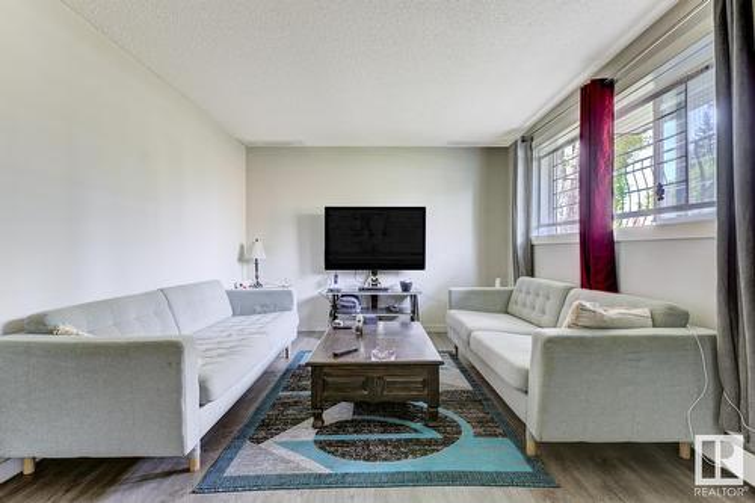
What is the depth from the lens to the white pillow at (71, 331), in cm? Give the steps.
Edges: (50, 333), (92, 335)
Physical size across the view ≈ 20.2 cm
Apparent size = √((92 - 50)² + (335 - 333)²) = 42 px
Focal length ≈ 380 px
Depth = focal length · physical size / apparent size = 380 · 20.2 / 42 = 182.8 cm
